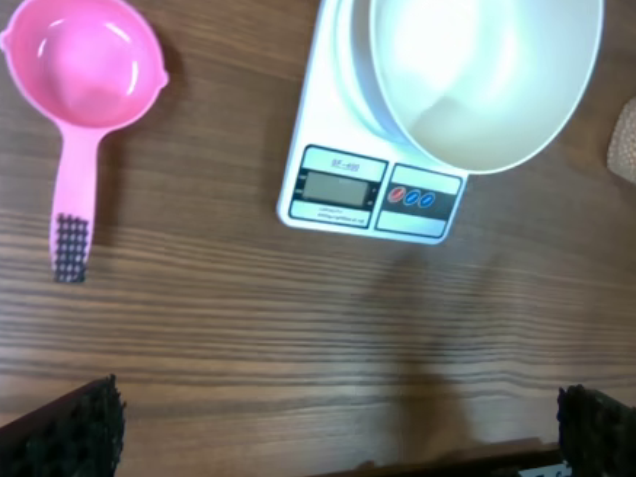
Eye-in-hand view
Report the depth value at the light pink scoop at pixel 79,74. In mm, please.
Close to 286 millimetres.
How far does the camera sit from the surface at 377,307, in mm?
411 millimetres from the camera.
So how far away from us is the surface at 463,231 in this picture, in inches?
16.6 inches, roughly.
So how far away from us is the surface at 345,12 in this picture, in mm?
Somewhere near 293 millimetres.
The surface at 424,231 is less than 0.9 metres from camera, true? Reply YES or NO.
YES
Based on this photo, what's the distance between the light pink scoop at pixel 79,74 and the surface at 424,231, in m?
0.265 metres
